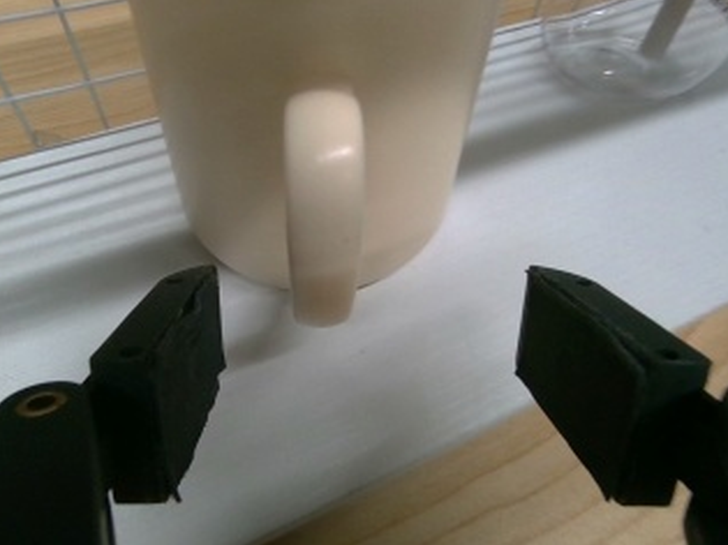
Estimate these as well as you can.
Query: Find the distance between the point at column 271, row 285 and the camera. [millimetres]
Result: 145 millimetres
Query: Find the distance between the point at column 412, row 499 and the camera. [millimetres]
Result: 135 millimetres
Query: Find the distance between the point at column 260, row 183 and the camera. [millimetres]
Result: 108 millimetres
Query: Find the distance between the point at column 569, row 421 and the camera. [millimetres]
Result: 89 millimetres
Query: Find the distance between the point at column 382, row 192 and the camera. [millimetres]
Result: 117 millimetres
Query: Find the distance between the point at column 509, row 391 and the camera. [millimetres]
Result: 139 millimetres
